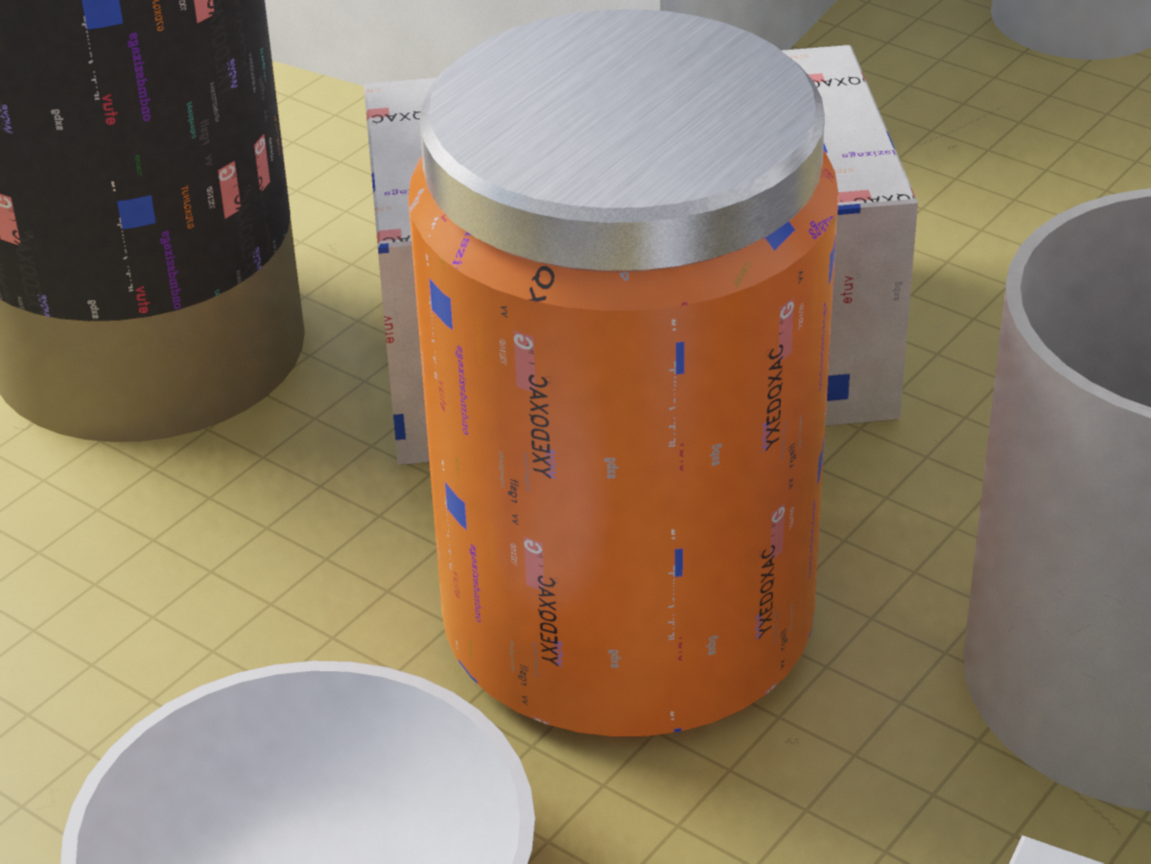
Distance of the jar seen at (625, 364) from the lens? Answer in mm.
around 451 mm

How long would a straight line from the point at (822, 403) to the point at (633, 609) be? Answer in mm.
around 61 mm

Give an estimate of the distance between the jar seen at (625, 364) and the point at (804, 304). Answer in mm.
around 41 mm

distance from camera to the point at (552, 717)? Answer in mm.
around 518 mm

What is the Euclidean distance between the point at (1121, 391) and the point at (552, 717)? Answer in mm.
around 153 mm

